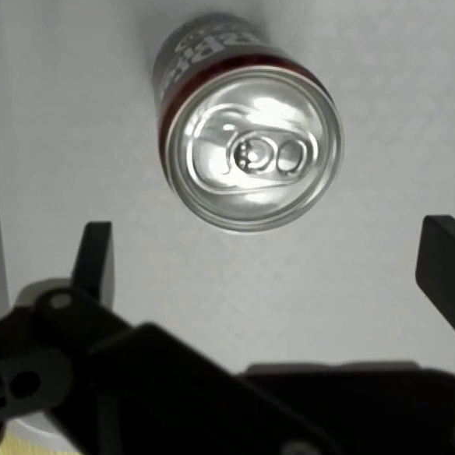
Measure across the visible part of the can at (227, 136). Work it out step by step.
Actual size ~ 5.4 cm
Endpoints: (178, 197), (291, 59)
Size in pixels = sqrt((291 - 178)**2 + (197 - 59)**2) = 178 px
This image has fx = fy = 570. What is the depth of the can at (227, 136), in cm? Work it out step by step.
Distance from the camera = focal length * actual size / size in pixels = 570 * 5.4 / 178 = 17.3 cm
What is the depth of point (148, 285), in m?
0.311
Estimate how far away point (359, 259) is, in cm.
30.8
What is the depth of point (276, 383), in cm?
9.0
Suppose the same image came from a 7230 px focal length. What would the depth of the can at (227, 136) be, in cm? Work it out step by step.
Distance from the camera = focal length * actual size / size in pixels = 7230 * 5.4 / 178 = 219.3 cm
